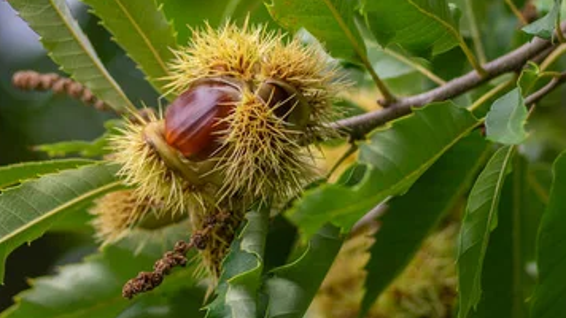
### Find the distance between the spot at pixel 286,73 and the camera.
about 425 mm

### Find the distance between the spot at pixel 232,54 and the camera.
about 429 mm

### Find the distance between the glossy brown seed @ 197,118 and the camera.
about 411 mm

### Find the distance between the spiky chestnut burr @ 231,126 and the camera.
about 409 mm

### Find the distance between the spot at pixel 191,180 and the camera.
about 415 mm

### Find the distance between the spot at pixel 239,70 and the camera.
about 427 mm

